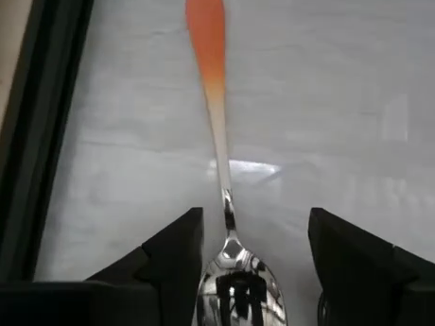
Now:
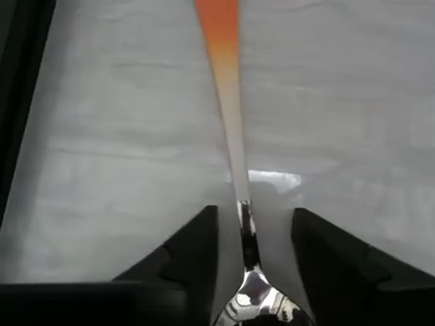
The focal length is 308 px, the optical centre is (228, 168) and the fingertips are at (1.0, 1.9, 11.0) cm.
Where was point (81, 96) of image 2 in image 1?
[106, 108]
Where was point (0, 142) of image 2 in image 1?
[48, 148]
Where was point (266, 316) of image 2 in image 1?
[239, 266]
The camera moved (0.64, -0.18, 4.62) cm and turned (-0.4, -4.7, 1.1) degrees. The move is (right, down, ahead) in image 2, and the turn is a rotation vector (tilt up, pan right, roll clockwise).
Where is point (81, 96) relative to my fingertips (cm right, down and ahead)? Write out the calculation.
Match in image 1: (106, 108)
Lens distortion: small
Without the rotation = (106, 108) rotated by (0.4, 4.7, -1.1) degrees = (133, 110)
Shift in x = 133 - 81 = 52 px
Pixels from centre = 133 - 228 = -95 px
Depth = (focal length * move right - pixels from centre * move ahead) / shift = (308 * 0.64 - (-95) * 4.62) / 52 = (197.12 - (-438.9)) / 52 = 636.02 / 52 = 12.2 cm
Right of the camera = (x - centre x) * depth / focal length = (81 - 228) * 12.2 / 308 = -5.8 cm
Down from the camera = (y - centre y) * depth / focal length = (96 - 168) * 12.2 / 308 = -2.9 cm
From the fingertips = (right, down, depth) - fingertips = (-5.8, -2.9, 12.2) - (1.0, 1.9, 11.0) = (-6.8, -4.8, 1.2) cm
If I closed now, would that point be between the fingertips? no
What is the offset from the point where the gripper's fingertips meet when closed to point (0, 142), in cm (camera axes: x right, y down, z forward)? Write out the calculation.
Match in image 1: (48, 148)
Lens distortion: small
Without the rotation = (48, 148) rotated by (0.4, 4.7, -1.1) degrees = (80, 150)
Shift in x = 80 - 0 = 80 px
Pixels from centre = 80 - 228 = -148 px
Depth = (focal length * move right - pixels from centre * move ahead) / shift = (308 * 0.64 - (-148) * 4.62) / 80 = (197.12 - (-683.76)) / 80 = 880.88 / 80 = 11.0 cm
Right of the camera ≈ -8.3 cm
Down from the camera ≈ -0.9 cm
From the fingertips = (right, down, depth) - fingertips = (-8.3, -0.9, 11.0) - (1.0, 1.9, 11.0) = (-9.3, -2.8, 0.0) cm
If I closed now, would that point be between the fingertips? no
